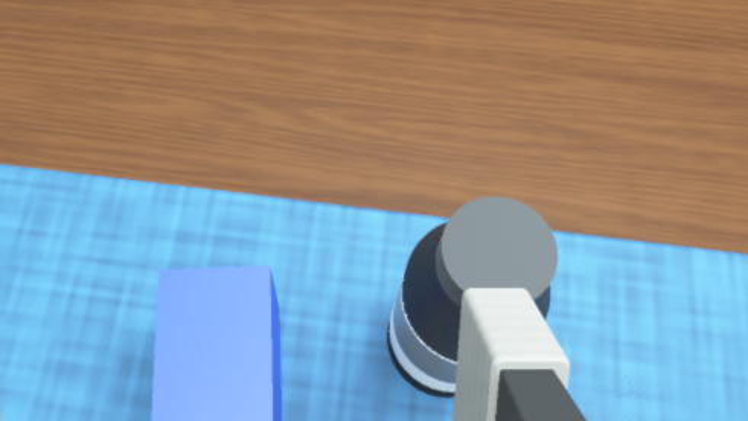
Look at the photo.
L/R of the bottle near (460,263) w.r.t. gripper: right
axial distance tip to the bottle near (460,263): 8.5 centimetres
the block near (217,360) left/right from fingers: left by 1.4 centimetres
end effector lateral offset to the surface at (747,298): right by 18.7 centimetres
